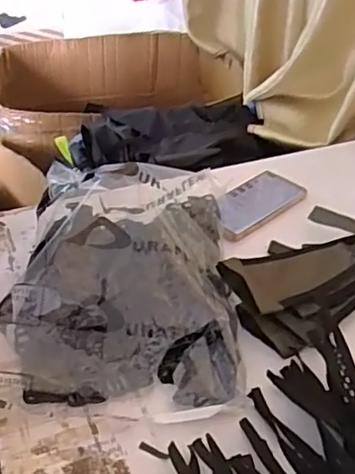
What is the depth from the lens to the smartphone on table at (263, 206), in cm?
79.9
